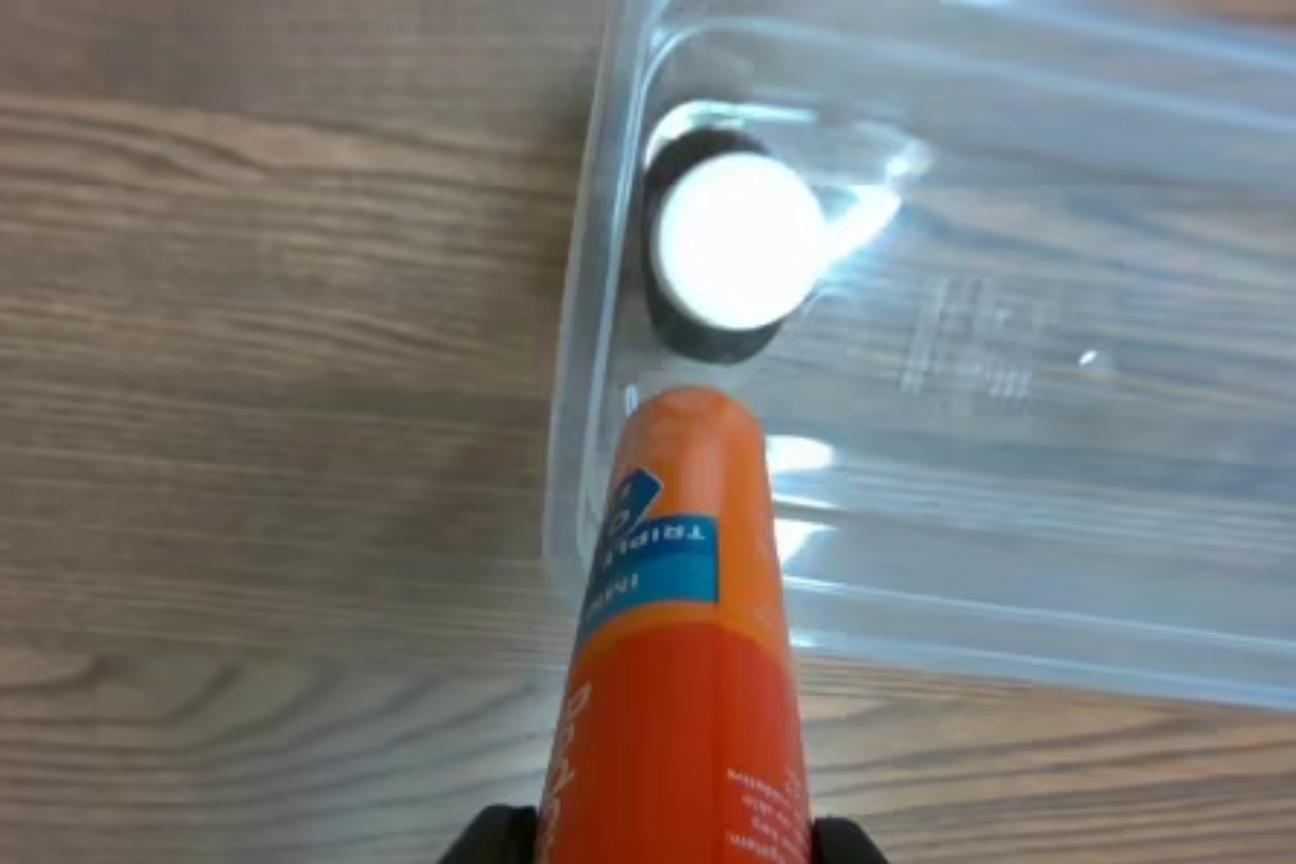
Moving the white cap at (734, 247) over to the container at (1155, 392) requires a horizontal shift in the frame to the right.
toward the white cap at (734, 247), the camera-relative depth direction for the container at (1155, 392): closer
